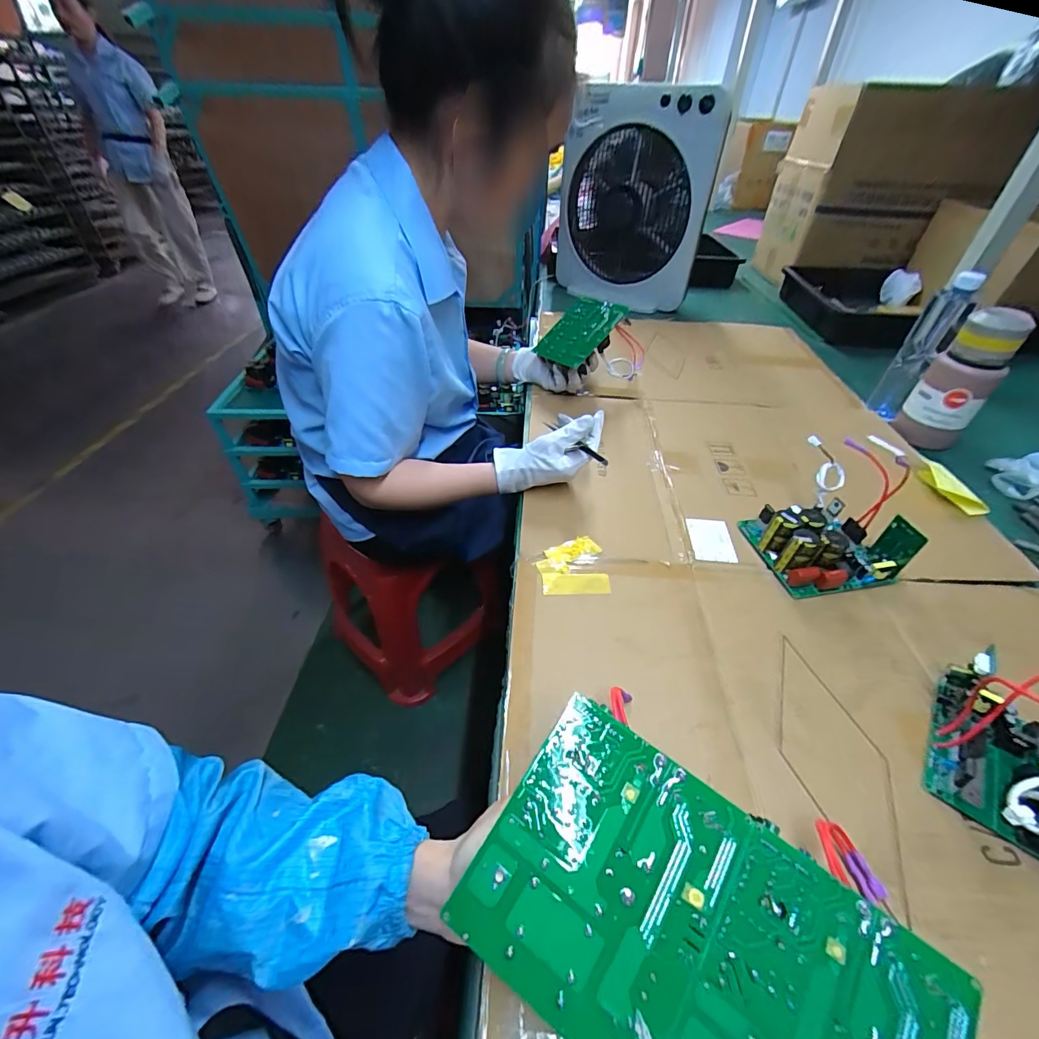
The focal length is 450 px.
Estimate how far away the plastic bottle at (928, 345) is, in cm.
75.3
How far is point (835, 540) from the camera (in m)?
0.495
